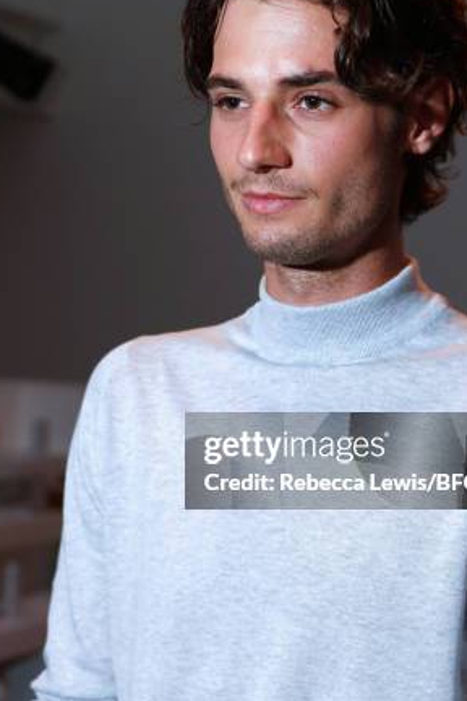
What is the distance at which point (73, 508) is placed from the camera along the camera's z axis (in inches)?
43.9

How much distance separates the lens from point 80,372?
214 centimetres

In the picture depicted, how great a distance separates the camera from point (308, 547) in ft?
3.17

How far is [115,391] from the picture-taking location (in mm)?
1097

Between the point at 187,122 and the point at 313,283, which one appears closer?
the point at 313,283

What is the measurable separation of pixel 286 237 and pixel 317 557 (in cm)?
23

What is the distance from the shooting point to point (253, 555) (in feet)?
3.25

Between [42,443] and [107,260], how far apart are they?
0.44m

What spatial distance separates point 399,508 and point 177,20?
1.19 metres

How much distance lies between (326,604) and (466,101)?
0.43 meters

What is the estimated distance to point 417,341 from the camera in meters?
1.00

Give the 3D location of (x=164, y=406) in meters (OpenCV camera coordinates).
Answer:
(-0.05, 0.04, 1.07)

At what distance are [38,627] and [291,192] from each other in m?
1.45

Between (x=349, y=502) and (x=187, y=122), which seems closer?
(x=349, y=502)

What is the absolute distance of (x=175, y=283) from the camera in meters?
1.97

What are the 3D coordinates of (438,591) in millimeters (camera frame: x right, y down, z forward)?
(140, 164, 924)

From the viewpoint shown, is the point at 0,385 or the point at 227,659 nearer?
the point at 227,659

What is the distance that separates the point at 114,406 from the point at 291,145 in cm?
27

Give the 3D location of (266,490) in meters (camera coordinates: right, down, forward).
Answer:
(0.02, 0.10, 1.01)

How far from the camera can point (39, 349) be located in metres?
2.18

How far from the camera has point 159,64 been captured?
202cm
